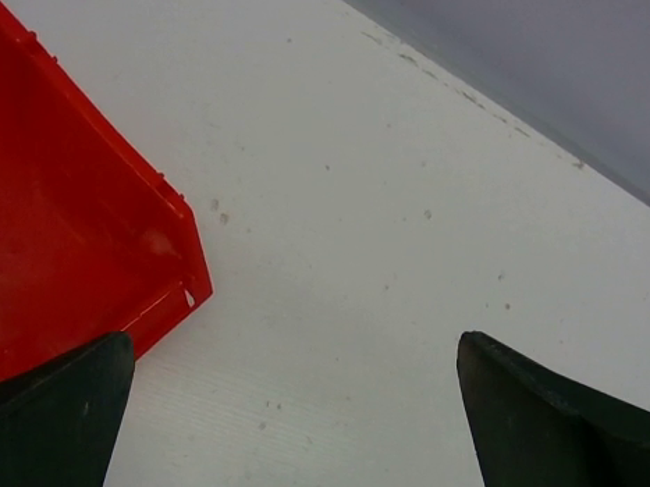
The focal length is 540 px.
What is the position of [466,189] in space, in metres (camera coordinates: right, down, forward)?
(0.129, -0.048, 0.499)

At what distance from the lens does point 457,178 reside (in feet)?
1.633

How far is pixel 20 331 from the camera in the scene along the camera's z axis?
28.5cm

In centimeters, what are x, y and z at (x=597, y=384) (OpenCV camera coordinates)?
(26.0, 13.4, 50.7)

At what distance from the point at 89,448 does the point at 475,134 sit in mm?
482

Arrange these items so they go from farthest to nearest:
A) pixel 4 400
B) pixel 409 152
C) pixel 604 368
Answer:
pixel 604 368
pixel 409 152
pixel 4 400

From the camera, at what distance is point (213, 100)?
396 millimetres

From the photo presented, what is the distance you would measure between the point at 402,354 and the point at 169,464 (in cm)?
18.6

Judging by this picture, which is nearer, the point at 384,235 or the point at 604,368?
the point at 384,235

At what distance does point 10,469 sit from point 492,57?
1.882 ft

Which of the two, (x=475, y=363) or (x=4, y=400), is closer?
(x=4, y=400)

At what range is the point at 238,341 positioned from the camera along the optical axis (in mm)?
346

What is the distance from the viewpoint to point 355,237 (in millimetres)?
419

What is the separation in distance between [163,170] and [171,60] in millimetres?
87

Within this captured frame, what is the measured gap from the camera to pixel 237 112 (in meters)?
0.403

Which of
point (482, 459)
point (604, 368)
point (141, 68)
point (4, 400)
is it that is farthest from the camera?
point (604, 368)

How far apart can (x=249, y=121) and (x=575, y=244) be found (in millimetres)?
359

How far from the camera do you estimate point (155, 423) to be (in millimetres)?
305

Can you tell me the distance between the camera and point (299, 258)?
0.389 m

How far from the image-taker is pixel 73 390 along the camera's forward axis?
111mm

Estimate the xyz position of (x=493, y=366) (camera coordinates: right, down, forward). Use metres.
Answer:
(0.038, 0.028, 0.122)

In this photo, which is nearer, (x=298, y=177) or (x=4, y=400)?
(x=4, y=400)

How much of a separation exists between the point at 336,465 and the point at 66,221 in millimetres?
228
